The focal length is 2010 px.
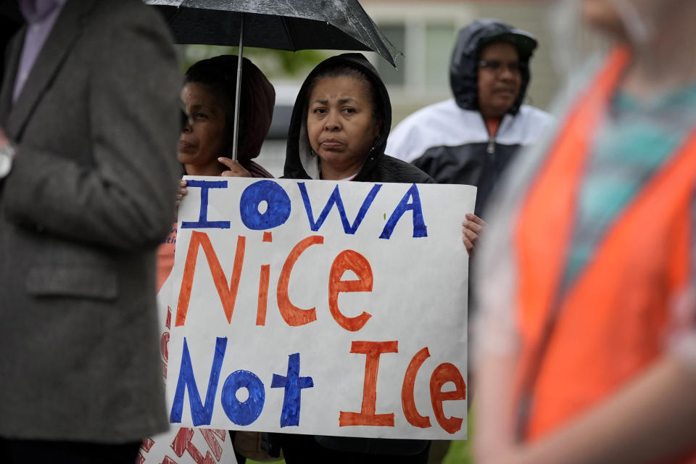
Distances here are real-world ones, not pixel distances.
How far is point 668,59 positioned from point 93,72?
1.62 meters

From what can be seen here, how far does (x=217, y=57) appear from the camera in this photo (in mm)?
8187

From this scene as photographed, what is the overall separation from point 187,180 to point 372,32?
0.97 meters

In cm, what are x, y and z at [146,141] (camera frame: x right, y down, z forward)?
(-39, -17, 386)

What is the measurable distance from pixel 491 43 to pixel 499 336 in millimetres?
8013

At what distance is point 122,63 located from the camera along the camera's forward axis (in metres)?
3.86

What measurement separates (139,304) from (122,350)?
0.11 meters

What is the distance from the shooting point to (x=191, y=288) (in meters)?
6.79

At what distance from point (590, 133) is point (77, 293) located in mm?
1509

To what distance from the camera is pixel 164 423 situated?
165 inches

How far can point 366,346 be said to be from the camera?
6719mm

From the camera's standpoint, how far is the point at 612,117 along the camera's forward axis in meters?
2.60

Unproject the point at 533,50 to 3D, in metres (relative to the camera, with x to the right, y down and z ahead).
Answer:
(1.01, -0.99, 10.90)

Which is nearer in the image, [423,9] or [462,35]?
[462,35]

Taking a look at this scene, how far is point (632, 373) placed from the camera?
2393mm

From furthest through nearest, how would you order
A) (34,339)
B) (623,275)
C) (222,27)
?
(222,27) → (34,339) → (623,275)

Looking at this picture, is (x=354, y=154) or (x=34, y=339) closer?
(x=34, y=339)

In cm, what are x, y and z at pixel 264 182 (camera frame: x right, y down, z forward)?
(-29, -17, 688)

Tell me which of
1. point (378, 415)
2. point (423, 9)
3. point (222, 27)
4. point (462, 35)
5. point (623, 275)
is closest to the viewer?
point (623, 275)

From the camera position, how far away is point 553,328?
249cm

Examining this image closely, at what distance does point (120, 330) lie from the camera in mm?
3939

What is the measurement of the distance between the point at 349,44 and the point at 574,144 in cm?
524

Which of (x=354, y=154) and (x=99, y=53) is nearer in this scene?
(x=99, y=53)
